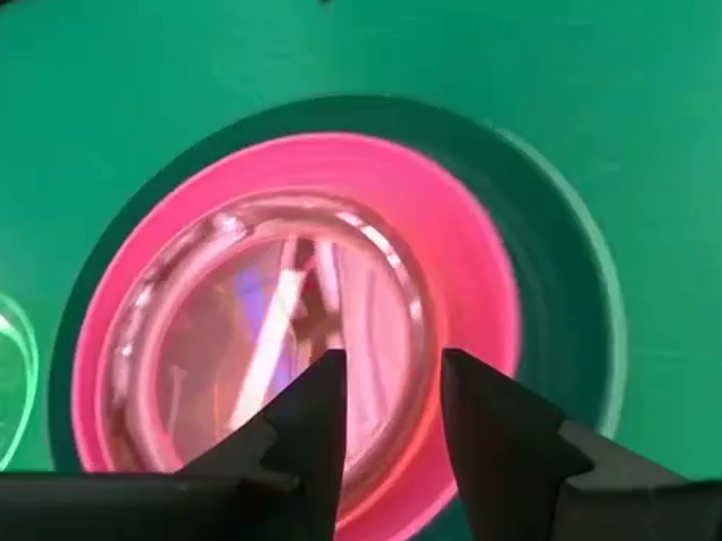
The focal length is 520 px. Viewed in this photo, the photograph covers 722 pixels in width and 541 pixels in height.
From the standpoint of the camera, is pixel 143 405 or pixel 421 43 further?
pixel 421 43

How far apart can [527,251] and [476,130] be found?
0.064 meters

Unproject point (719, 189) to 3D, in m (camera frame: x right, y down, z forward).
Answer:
(0.168, -0.038, 0.244)

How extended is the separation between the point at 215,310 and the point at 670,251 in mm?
212

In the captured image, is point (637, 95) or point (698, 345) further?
point (637, 95)

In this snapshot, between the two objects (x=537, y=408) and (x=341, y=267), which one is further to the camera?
(x=341, y=267)

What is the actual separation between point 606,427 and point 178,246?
0.197 meters

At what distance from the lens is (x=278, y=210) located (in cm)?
24.5

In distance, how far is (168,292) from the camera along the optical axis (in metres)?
0.241

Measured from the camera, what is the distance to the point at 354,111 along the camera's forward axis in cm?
26.2

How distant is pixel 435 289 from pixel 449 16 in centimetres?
21.3

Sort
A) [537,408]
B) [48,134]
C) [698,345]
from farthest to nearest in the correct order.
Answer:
[48,134], [698,345], [537,408]

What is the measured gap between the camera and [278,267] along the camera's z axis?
0.789 ft

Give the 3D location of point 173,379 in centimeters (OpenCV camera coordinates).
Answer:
(-8.5, 5.0, 22.8)

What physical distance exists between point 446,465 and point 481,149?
142mm

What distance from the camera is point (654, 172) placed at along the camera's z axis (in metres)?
0.256

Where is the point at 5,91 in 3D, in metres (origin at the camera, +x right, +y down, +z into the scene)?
(-0.309, -0.156, 0.434)

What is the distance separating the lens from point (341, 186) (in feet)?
0.787

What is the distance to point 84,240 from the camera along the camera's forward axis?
1.107 feet

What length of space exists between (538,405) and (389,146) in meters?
0.176

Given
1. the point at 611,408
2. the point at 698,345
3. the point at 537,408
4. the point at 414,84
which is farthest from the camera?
the point at 414,84

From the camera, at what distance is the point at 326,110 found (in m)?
0.266

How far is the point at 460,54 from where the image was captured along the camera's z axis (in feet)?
1.043
